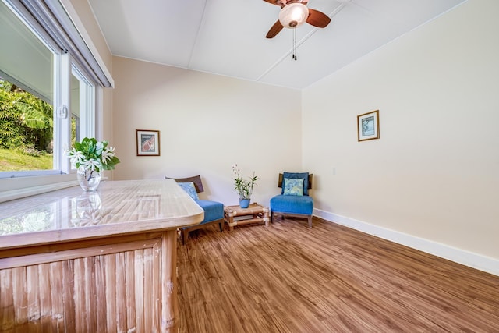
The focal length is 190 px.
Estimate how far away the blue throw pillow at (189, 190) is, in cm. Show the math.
Endpoints: (180, 182), (197, 200)
True size ≈ 38.4 cm
Apparent size = sqrt((197 - 180)^2 + (200 - 182)^2) = 25 px
Depth = focal length * true size / apparent size = 190 * 38.4 / 25 = 291.8 cm
